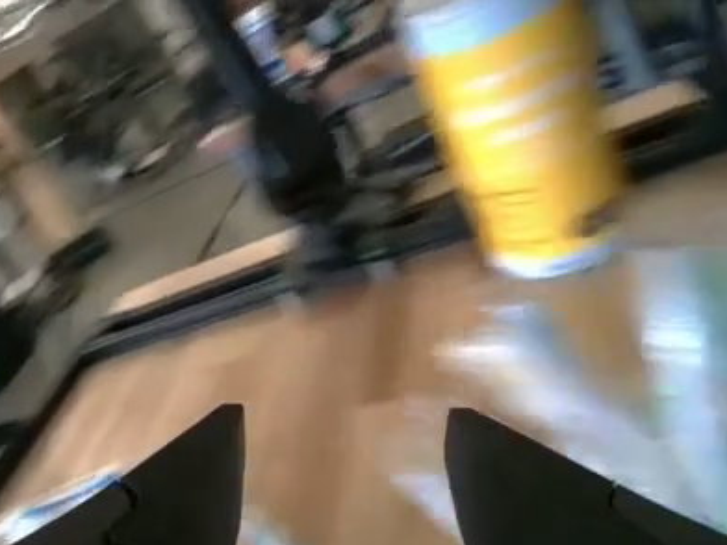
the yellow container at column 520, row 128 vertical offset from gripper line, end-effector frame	up 5.1 centimeters
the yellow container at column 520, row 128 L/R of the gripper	right
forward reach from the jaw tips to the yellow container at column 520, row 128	32.7 centimeters
